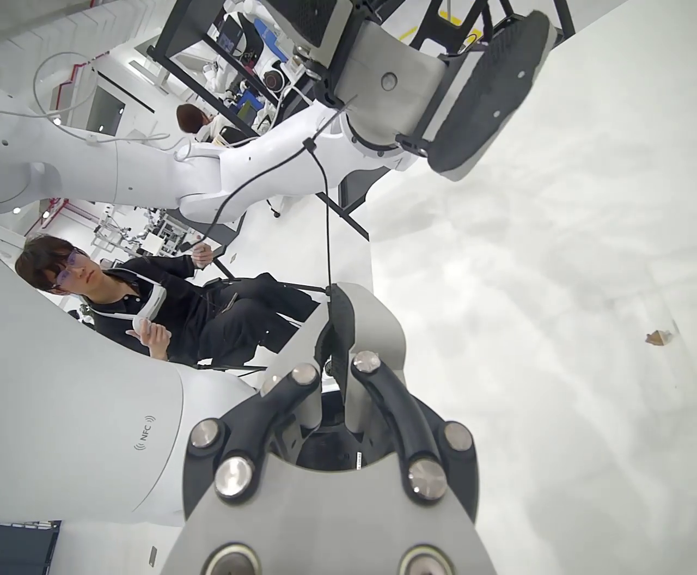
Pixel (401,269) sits 0.370 metres from the camera.
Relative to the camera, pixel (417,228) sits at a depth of 0.379 metres.
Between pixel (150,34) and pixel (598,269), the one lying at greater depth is pixel (150,34).
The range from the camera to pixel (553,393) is 0.200 metres.
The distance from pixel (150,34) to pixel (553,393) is 5.915 metres.
